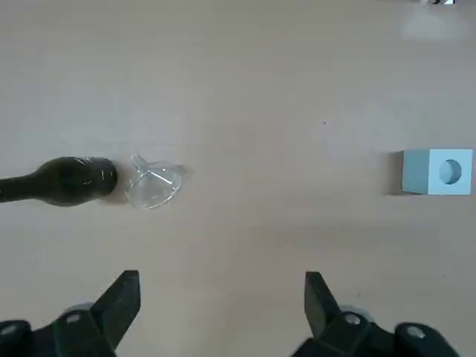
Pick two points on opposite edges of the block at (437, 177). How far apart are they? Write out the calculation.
Real size ≈ 9.0 cm
Opposite edges: (437, 149), (437, 194)
Size in pixels = 194 - 149 = 45 px
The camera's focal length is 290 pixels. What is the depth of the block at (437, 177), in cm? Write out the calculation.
Depth = focal length × real size / size in pixels = 290 × 9.0 / 45 = 58.0 cm
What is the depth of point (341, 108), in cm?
62.4
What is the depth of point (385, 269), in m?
0.656
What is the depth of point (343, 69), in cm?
61.8
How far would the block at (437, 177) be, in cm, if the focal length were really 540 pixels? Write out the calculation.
Depth = focal length × real size / size in pixels = 540 × 9.0 / 45 = 108.0 cm
